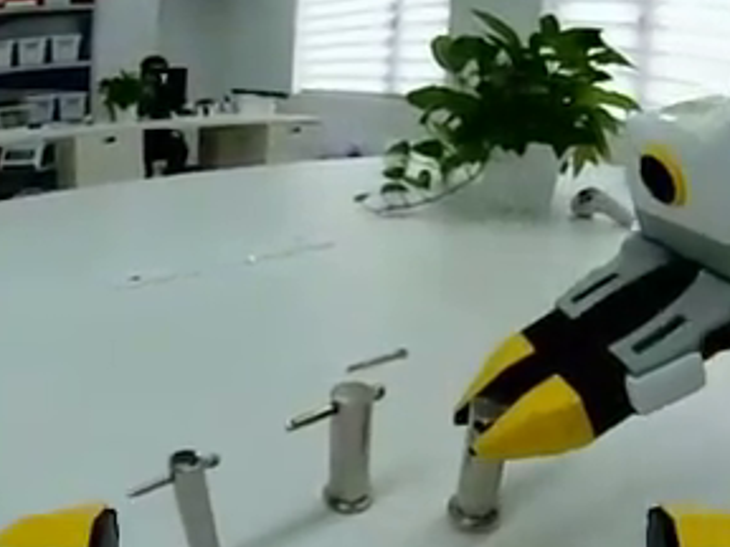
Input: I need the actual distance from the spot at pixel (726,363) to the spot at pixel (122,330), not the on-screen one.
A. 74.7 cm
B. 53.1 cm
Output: B.
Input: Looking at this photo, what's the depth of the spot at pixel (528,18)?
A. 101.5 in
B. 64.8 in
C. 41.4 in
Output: A.
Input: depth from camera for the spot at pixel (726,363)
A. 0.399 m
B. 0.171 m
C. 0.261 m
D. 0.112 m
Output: A.
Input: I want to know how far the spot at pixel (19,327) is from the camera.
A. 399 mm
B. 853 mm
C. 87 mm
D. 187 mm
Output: A.
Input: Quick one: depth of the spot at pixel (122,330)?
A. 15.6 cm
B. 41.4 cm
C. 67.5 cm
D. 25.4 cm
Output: B.
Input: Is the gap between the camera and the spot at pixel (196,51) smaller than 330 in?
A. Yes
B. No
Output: A.
